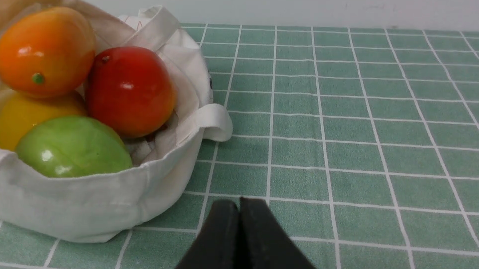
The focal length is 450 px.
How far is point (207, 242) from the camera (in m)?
0.091
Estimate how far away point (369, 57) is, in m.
0.553
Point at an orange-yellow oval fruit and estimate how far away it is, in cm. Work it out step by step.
Position in the image: (45, 51)
Opposite edges: (32, 14), (60, 95)
Apparent span = √((60 − 32)² + (95 − 14)²) = 86 px
Actual span ≈ 6.0 cm
Distance from the camera = focal length × actual span / apparent span = 450 × 6.0 / 86 = 31.4 cm
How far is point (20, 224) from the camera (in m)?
0.293
